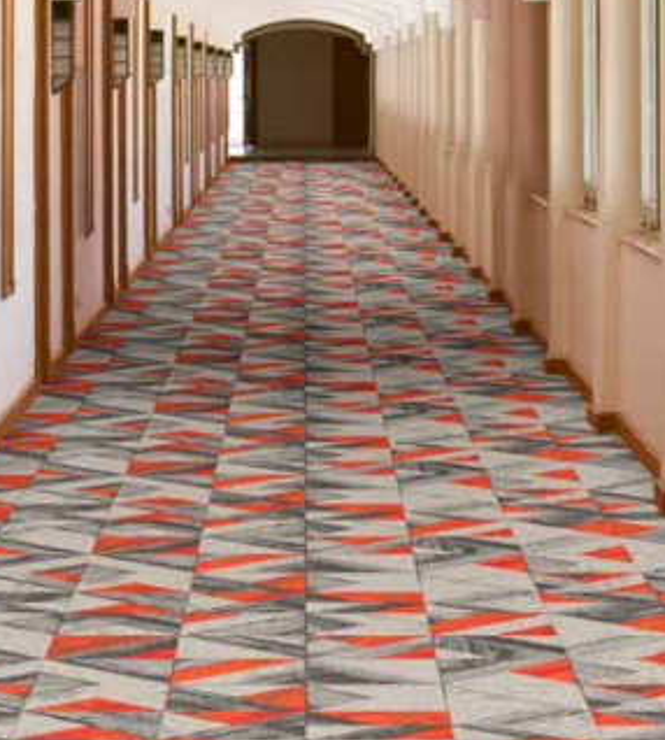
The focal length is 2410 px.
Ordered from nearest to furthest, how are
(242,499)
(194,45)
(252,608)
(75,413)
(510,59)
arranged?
(252,608), (242,499), (75,413), (510,59), (194,45)

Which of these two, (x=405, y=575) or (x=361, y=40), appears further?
(x=361, y=40)

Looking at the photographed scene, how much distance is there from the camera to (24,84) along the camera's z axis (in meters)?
12.1

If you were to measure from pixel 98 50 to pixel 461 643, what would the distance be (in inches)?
407

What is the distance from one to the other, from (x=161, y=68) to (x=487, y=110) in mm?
4746

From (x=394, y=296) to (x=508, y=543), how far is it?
30.1 ft

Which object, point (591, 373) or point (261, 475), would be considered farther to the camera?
point (591, 373)

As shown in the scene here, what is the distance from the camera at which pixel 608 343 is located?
1101 centimetres

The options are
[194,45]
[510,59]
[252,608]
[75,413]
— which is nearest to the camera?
[252,608]

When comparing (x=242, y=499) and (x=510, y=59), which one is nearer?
(x=242, y=499)

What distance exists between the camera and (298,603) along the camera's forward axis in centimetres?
755

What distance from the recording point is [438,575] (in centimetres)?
799

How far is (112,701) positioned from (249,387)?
6422mm

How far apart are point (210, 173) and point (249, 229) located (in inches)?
414

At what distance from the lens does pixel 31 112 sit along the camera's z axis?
40.7ft

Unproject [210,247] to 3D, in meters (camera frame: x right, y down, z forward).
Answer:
(-1.15, -1.15, 22.63)

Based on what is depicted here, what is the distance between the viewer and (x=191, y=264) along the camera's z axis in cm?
2076

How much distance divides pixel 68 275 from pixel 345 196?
1756cm

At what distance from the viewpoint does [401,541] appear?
860 centimetres

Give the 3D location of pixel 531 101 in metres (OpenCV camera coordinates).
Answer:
(1.30, -1.76, 15.75)

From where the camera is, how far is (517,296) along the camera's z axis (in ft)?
51.1

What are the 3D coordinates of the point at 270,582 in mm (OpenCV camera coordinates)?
(-201, 692, 7889)

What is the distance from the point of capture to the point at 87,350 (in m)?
14.4
